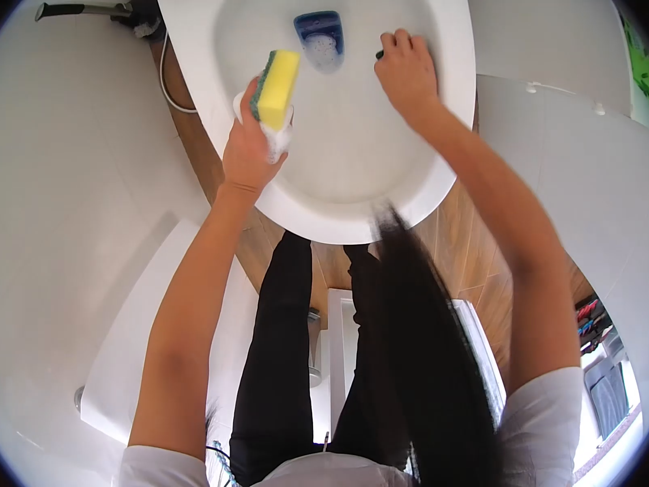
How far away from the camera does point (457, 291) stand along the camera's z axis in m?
1.025

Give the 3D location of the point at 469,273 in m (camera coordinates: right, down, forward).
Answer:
(0.642, 0.134, 0.962)

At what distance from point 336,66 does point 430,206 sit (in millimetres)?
302

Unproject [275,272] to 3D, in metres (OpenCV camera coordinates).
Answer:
(-0.113, 0.068, 0.567)

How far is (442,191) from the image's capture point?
32.6 centimetres

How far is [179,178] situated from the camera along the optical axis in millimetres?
574

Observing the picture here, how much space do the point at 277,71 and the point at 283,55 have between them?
2.2 cm

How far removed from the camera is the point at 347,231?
37.3 centimetres

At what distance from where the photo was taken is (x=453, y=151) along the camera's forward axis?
21.8 cm

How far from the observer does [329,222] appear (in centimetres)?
36.4

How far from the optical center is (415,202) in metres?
0.335

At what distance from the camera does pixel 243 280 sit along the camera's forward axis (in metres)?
0.931

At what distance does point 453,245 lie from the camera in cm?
86.8

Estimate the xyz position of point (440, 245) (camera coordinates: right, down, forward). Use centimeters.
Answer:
(43.8, 0.7, 86.6)
